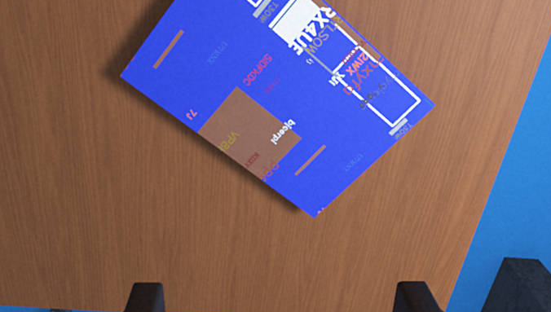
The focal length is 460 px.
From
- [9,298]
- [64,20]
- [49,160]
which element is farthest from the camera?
[9,298]

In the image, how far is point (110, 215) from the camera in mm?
414

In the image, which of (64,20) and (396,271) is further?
(396,271)

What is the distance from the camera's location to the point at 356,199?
419 millimetres

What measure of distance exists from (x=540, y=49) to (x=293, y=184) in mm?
220

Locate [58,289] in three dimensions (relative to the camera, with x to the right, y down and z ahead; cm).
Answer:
(-22.0, 13.5, 45.1)

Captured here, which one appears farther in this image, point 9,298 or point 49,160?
point 9,298

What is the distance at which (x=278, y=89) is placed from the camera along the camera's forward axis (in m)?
0.352

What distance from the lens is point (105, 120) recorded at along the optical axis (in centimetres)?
37.3

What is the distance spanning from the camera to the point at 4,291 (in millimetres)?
449

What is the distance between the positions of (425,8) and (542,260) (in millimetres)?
1655

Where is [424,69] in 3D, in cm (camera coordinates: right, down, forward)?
(11.7, -6.8, 36.7)

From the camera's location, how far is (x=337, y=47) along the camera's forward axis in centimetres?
34.0

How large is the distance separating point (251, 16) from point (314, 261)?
0.244 m

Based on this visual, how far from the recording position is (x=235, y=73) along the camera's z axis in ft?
1.132

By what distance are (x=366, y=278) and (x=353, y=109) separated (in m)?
0.190

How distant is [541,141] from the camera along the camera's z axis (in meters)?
1.464

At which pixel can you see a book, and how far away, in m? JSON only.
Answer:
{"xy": [276, 81], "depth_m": 0.350}
